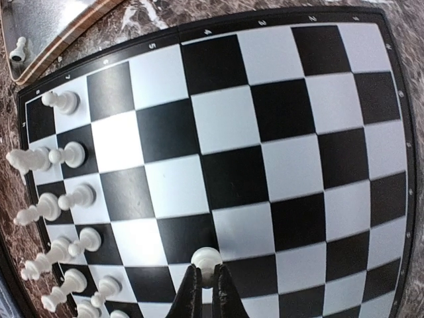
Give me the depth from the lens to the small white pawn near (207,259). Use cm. about 10.4 cm
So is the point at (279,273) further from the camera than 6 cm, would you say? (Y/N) Y
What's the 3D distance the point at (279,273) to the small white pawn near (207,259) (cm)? about 5.1 cm
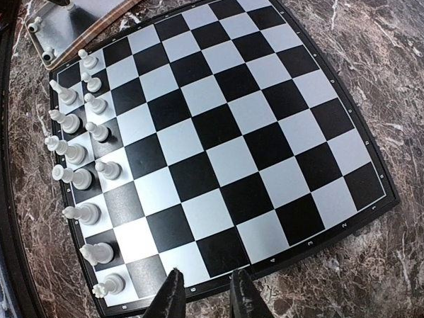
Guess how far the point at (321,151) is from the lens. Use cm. about 18.3 cm
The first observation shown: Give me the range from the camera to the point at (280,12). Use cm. about 10.8 cm
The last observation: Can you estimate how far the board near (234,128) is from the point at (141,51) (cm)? about 12.7 cm
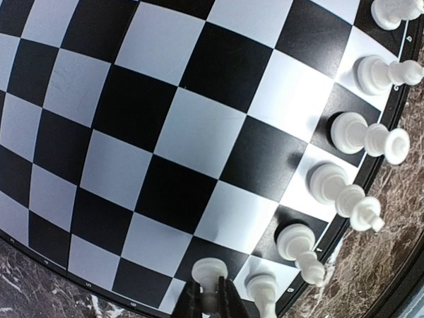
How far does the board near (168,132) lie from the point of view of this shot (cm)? about 10.4 cm
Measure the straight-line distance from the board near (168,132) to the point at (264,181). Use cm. about 4.9 cm
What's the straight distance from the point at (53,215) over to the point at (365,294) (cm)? about 23.0 cm
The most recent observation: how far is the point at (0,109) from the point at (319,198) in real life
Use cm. about 17.8 cm
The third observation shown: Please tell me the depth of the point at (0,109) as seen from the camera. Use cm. about 10.1 cm
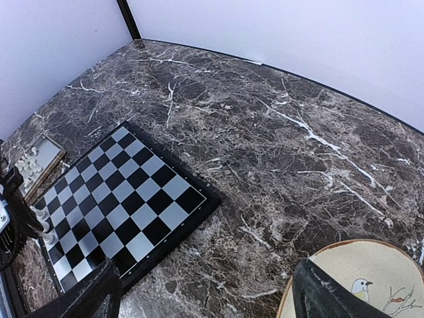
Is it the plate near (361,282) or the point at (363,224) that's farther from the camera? the point at (363,224)
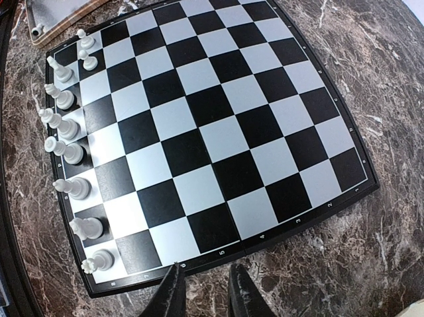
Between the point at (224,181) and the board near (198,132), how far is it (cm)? about 4.5 cm
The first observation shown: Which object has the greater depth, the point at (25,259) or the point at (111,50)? the point at (25,259)
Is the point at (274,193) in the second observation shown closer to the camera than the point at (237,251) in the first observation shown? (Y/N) N
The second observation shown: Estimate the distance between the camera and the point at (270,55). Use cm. about 20.8 cm
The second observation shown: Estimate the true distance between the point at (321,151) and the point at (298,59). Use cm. about 9.0 cm
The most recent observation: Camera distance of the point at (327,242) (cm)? about 17.6 cm
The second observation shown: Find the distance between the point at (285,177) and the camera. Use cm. about 18.2 cm
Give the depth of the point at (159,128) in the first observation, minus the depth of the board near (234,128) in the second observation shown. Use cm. -7.3 cm
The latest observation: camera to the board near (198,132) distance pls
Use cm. about 18.2 cm
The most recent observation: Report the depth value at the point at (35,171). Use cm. about 19.7 cm
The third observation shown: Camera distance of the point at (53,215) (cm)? about 11.6 cm
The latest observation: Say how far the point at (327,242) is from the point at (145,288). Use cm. about 16.7 cm
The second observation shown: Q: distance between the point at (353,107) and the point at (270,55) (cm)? about 9.0 cm
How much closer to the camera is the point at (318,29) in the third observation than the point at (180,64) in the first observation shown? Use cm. 2.6 cm
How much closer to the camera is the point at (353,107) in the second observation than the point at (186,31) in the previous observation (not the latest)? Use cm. 47.8 cm
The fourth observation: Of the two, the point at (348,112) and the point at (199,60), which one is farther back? the point at (199,60)
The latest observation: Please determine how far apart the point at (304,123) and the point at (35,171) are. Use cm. about 27.2 cm
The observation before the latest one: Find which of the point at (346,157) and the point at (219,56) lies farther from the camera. the point at (219,56)
